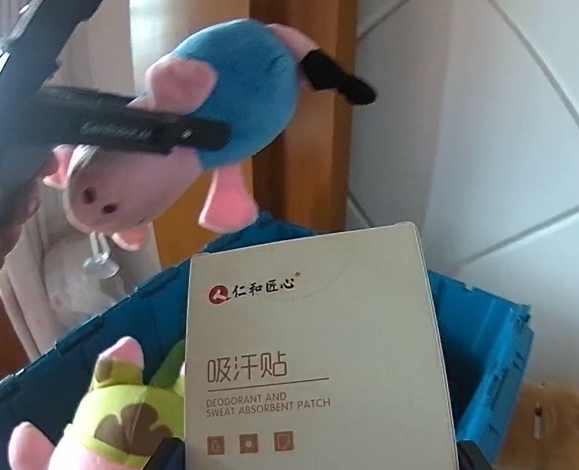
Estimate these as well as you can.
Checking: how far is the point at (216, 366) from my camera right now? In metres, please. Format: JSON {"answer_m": 0.114}
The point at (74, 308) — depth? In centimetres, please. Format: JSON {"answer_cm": 112.0}
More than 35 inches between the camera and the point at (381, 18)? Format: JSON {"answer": false}
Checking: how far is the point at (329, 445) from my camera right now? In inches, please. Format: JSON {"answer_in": 3.7}
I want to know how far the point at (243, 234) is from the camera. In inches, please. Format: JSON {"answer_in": 23.2}
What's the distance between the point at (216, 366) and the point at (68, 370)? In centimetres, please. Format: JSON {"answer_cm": 36.1}
